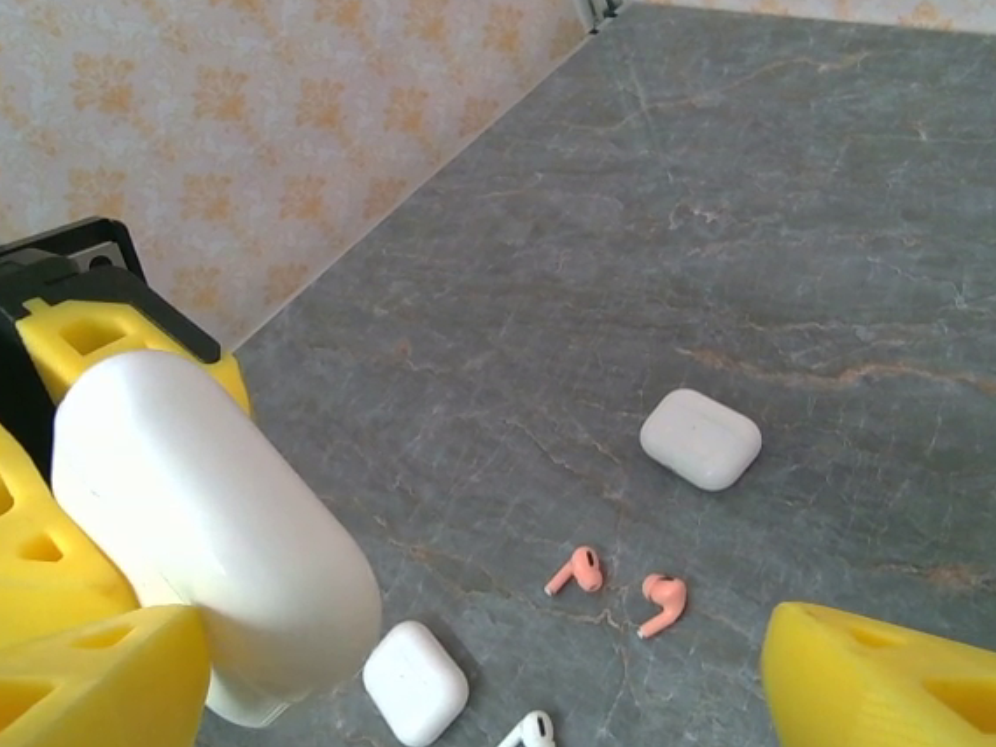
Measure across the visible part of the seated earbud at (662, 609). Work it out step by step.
True size: about 2.5 cm
Endpoints: (660, 630), (666, 577)
Size in the image = sqrt((666 - 660)^2 + (630 - 577)^2) = 53 px
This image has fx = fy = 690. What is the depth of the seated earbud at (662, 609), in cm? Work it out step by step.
Depth = focal length * true size / size in the image = 690 * 2.5 / 53 = 32.5 cm
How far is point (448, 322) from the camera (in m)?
0.532
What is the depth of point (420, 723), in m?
0.334
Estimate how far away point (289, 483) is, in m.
0.098
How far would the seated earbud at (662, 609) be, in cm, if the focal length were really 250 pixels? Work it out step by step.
Depth = focal length * true size / size in the image = 250 * 2.5 / 53 = 11.8 cm
